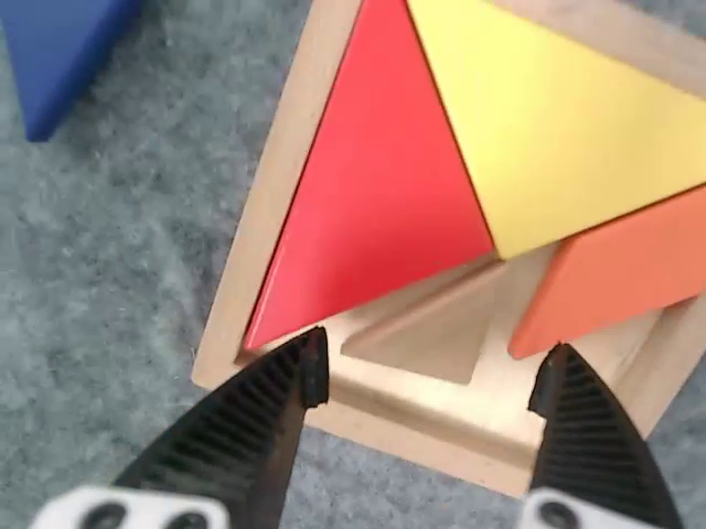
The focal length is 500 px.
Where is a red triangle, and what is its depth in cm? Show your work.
Pixel: (386, 215)
Edges: (306, 166), (487, 230)
Apparent size = sqrt((487 - 306)^2 + (230 - 166)^2) = 192 px
True size ≈ 4.6 cm
Depth = focal length * true size / apparent size = 500 * 4.6 / 192 = 12.0 cm
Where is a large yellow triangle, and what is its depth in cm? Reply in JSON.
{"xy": [575, 140], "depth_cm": 11.3}
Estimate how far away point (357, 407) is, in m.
0.136
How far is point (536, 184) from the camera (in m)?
0.116
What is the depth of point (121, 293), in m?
0.136
